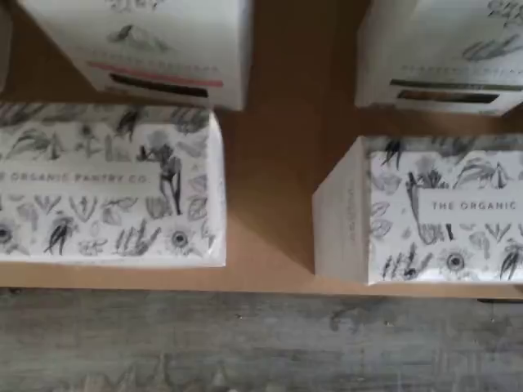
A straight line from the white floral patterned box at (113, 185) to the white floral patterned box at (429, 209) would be thirteen centimetres long.
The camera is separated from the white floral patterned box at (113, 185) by twenty centimetres.
